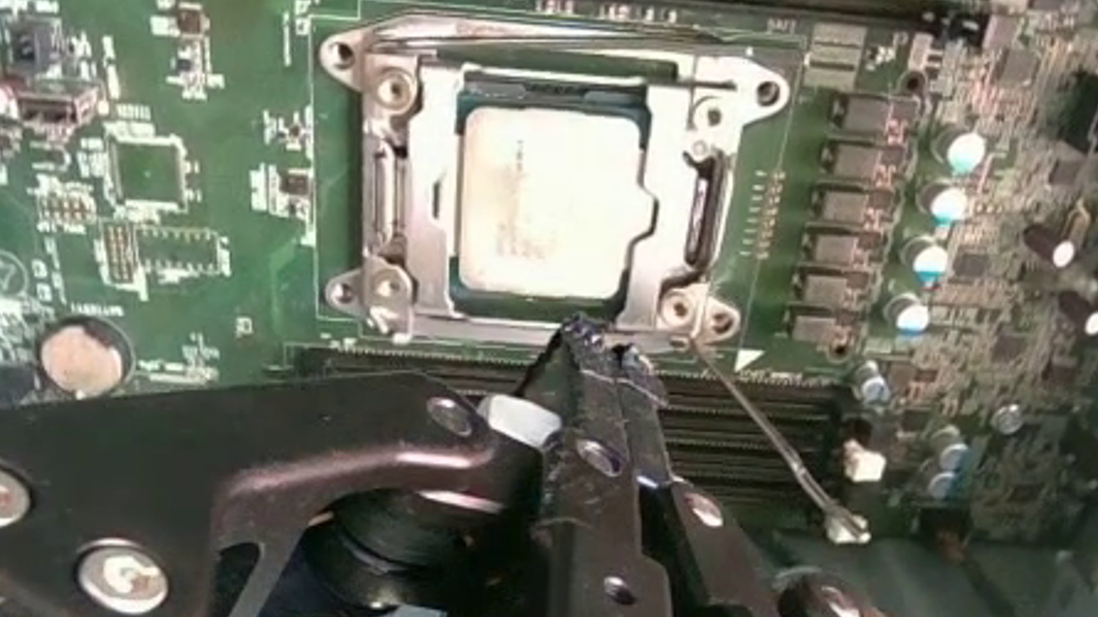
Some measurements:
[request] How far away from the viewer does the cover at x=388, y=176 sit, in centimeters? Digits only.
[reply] 22.0
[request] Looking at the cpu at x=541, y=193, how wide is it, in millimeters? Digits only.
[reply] 44
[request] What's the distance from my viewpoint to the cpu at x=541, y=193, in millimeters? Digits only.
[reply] 220
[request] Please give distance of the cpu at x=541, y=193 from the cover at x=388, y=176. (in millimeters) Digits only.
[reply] 35
